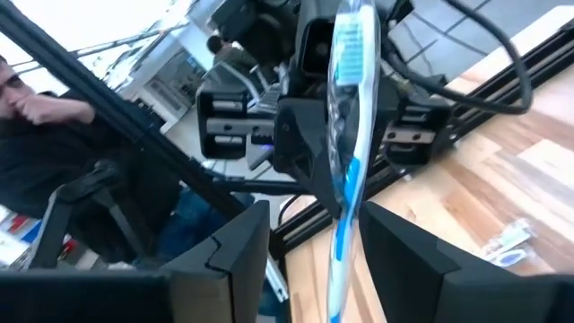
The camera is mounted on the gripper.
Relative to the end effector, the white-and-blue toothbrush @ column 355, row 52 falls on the right.
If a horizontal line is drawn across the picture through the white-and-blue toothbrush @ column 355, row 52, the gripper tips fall below it.
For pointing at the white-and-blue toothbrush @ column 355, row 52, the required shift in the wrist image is up.
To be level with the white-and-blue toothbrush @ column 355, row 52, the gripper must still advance 4.0 centimeters.
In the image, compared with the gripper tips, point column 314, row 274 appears lower.
